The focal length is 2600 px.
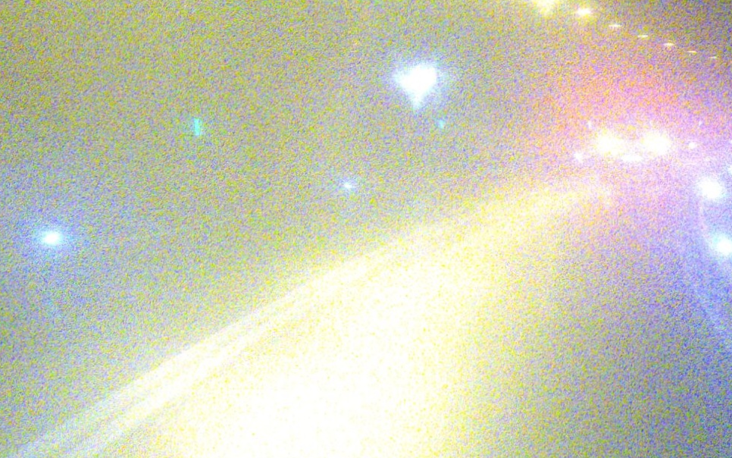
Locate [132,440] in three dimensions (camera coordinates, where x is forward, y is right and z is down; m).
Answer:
(12.59, -1.12, 1.01)

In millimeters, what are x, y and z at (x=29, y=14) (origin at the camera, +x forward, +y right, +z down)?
(33761, -4341, -2766)

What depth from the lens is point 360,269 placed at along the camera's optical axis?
26.4 m

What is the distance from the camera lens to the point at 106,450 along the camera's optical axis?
11945 millimetres

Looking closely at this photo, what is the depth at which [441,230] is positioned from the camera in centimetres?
3598

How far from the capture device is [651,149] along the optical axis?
6741 centimetres

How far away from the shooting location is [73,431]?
12.6 metres

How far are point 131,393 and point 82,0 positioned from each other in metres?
22.9

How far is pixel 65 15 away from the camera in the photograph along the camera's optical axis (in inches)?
1413

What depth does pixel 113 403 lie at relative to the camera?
44.7 ft

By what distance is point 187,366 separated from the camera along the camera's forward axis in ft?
52.5

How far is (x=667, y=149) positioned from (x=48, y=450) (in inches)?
2215

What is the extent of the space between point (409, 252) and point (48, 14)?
7701mm

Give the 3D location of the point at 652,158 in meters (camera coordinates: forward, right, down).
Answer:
(67.28, 7.45, -1.83)

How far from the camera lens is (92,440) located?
40.6ft
